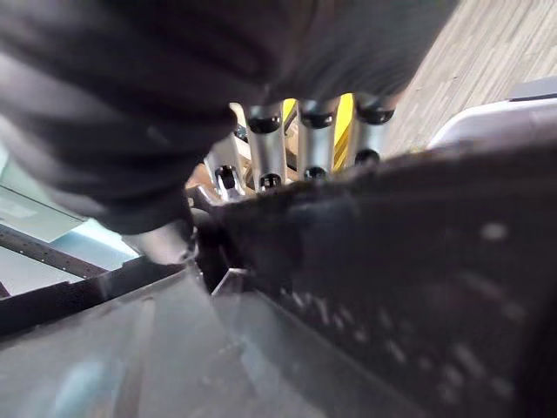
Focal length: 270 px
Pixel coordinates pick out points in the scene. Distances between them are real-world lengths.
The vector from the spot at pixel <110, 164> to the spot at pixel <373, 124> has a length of 10.0 cm.
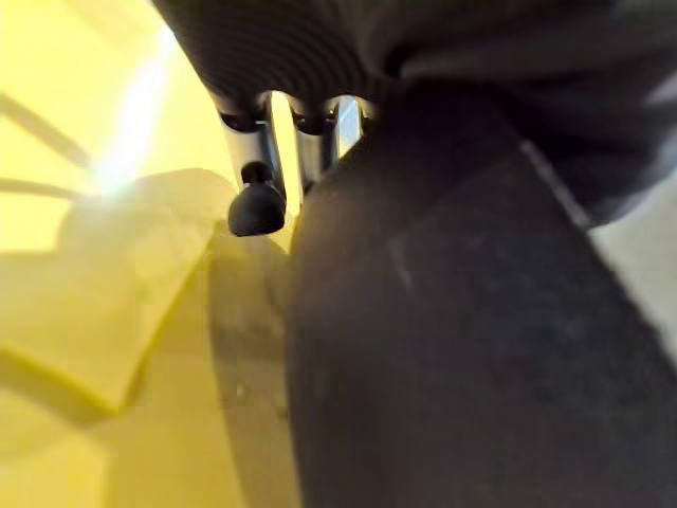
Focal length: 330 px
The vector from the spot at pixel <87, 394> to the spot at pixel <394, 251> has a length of 11.3 cm.
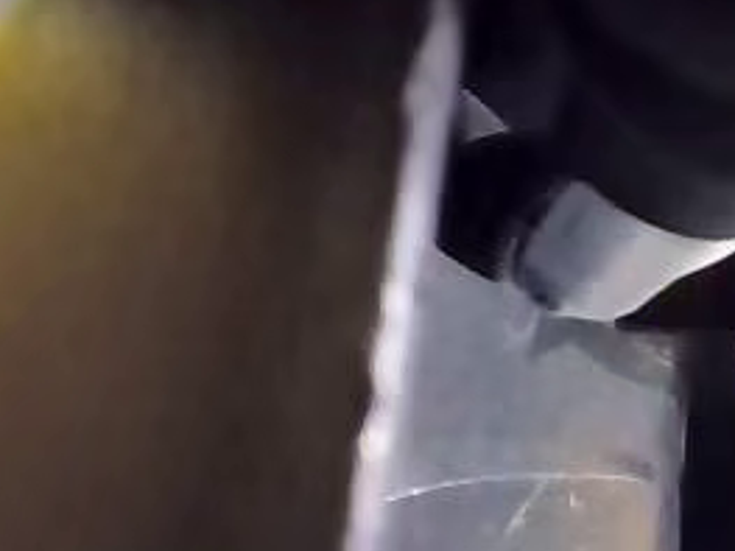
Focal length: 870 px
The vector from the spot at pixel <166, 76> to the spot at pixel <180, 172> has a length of 0.7 cm.
